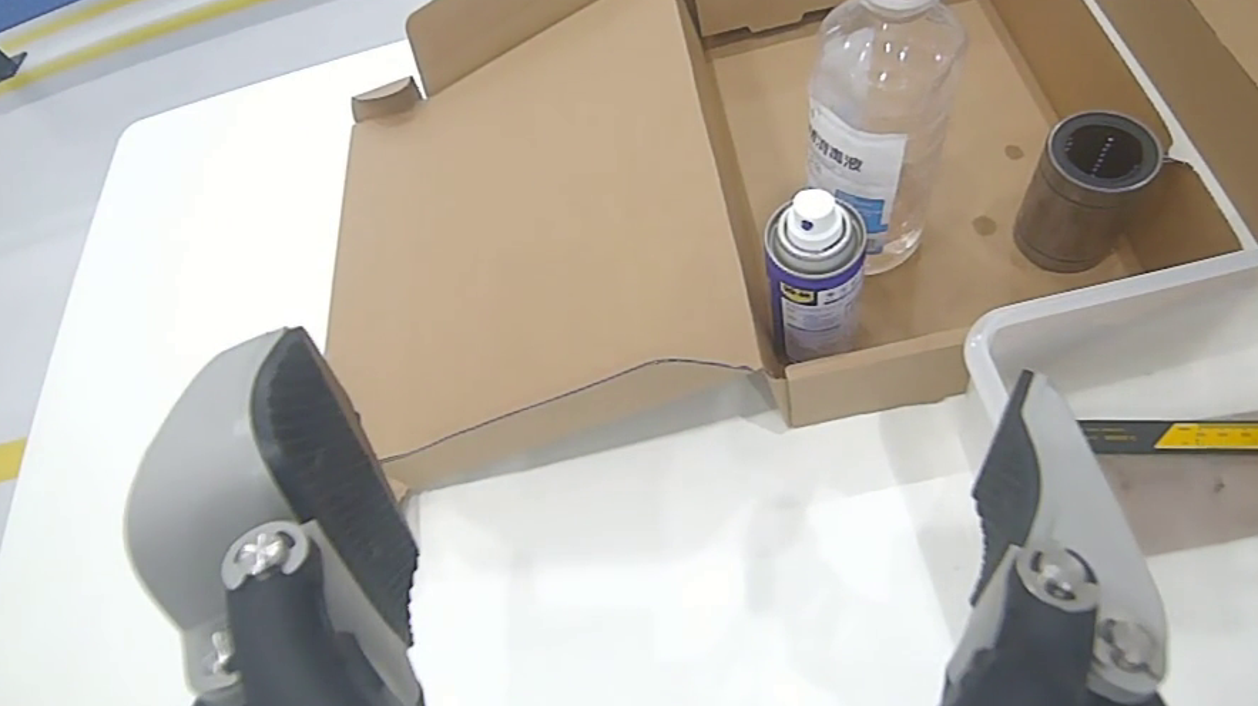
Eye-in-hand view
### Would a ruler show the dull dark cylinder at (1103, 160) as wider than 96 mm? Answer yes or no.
No.

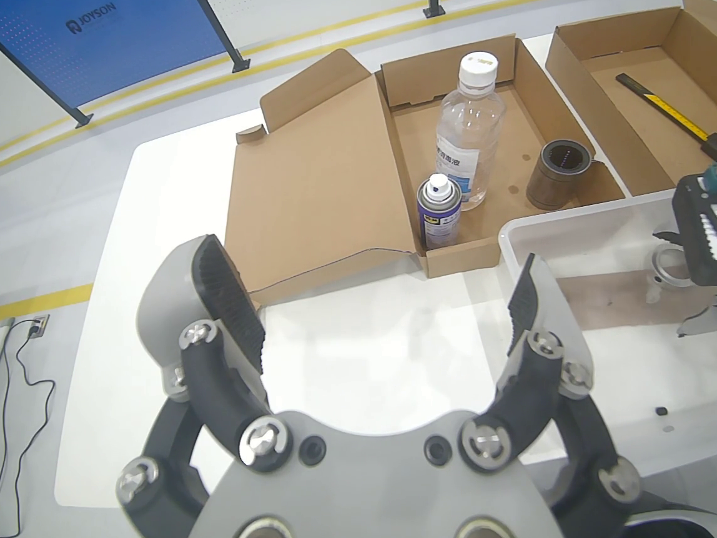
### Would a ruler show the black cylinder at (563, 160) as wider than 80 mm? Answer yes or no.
No.

